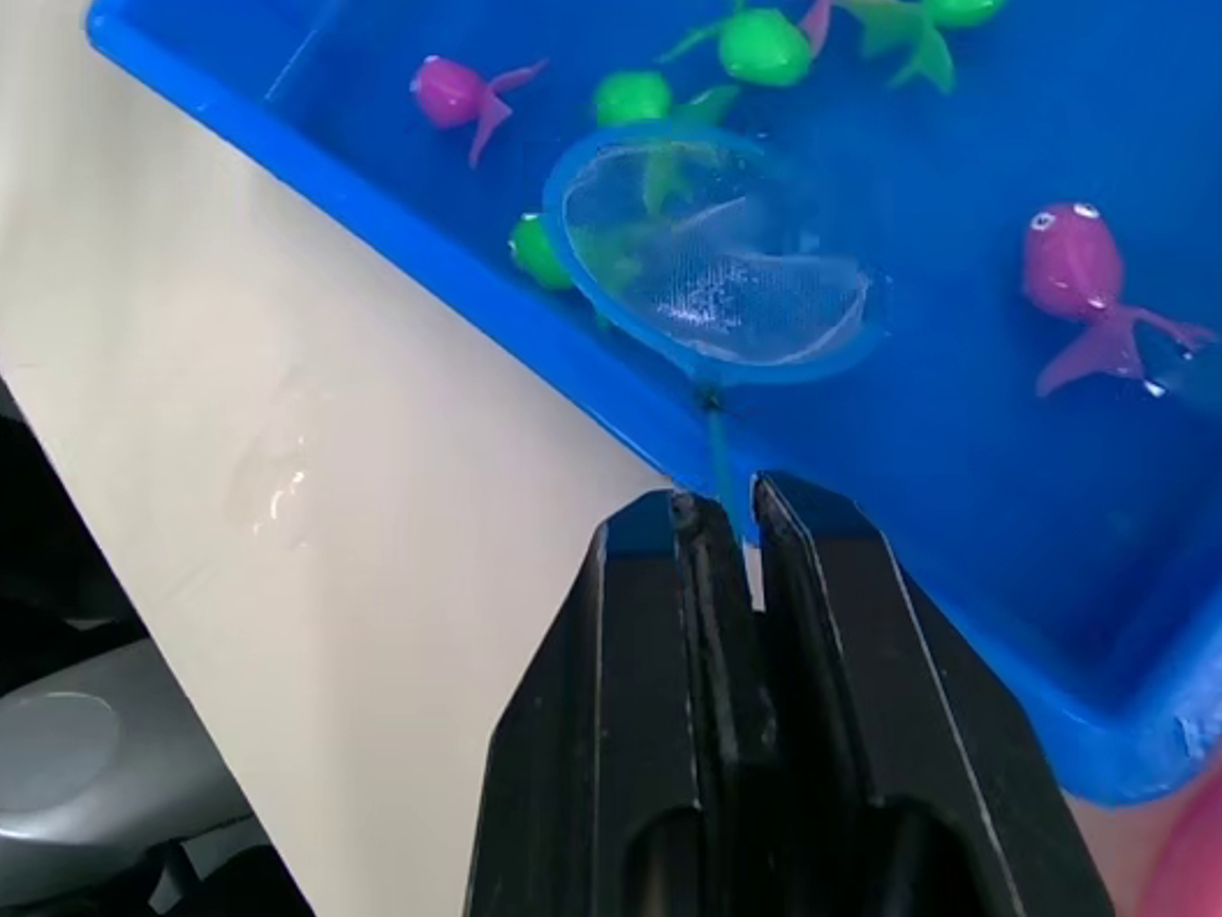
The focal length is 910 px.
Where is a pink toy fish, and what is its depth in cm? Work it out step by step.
Pixel: (1075, 265)
Endpoints: (1101, 213), (1129, 377)
Span in the image = √((1129 − 1101)² + (377 − 213)²) = 166 px
Actual span ≈ 3.3 cm
Depth = focal length × actual span ÷ span in the image = 910 × 3.3 ÷ 166 = 18.1 cm
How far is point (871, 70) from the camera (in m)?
0.21
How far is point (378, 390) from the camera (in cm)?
26.3
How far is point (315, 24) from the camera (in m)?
0.27
